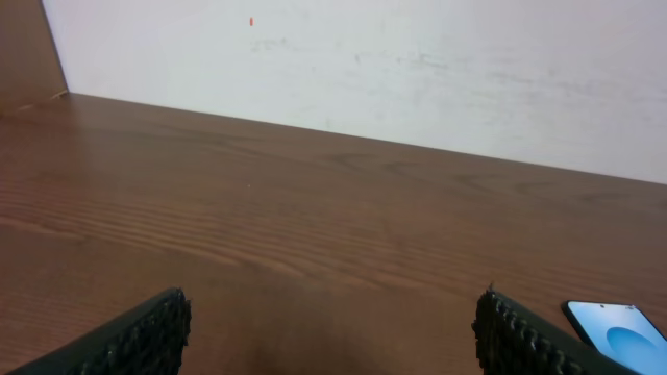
Compute the displacement from the fingertips to the phone in the end-effector frame. (Unit: mm) Reply in plain English. Roughly 252 mm right, 175 mm down and 145 mm forward.
